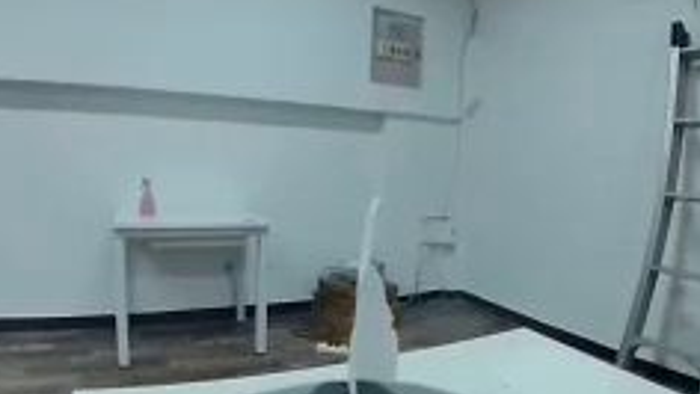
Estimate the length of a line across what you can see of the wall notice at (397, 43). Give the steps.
Actual size ≈ 50.0 cm
Edge pixels: (397, 13), (397, 87)
Apparent size = 87 - 13 = 74 px
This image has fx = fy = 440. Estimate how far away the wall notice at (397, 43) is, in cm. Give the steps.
Depth = focal length * actual size / apparent size = 440 * 50.0 / 74 = 297.3 cm
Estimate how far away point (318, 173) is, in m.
2.731
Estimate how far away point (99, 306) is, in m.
2.215
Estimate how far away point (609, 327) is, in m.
2.081
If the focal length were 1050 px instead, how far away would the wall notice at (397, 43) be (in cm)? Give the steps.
Depth = focal length * actual size / apparent size = 1050 * 50.0 / 74 = 709.5 cm
